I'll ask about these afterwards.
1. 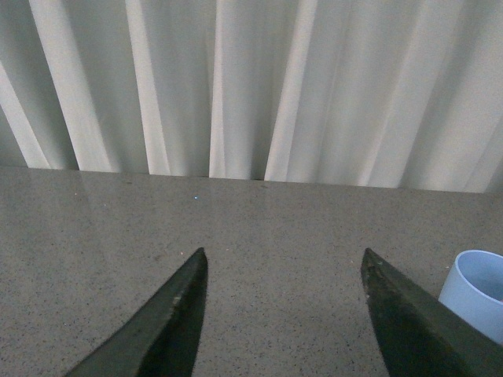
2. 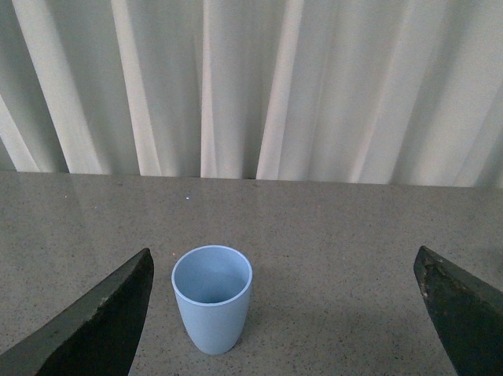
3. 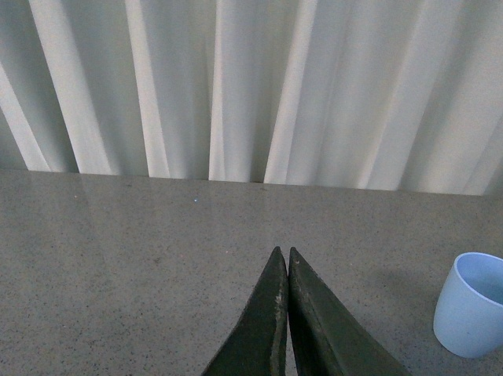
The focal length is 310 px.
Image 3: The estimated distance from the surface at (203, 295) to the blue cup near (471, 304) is 11.7 inches.
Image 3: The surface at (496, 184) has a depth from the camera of 25.9 inches.
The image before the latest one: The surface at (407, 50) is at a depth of 20.3 inches.
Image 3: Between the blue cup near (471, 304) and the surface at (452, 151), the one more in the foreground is the blue cup near (471, 304).
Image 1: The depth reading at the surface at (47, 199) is 23.6 inches.
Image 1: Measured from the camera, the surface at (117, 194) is 24.5 inches away.
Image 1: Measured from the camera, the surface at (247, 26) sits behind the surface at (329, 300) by 3.4 inches.
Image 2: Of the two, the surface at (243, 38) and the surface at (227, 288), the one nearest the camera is the surface at (227, 288).
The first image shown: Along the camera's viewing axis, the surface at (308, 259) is 18.8 inches out.
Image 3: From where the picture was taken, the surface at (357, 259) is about 18.6 inches away.
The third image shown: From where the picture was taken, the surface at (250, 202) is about 23.5 inches away.
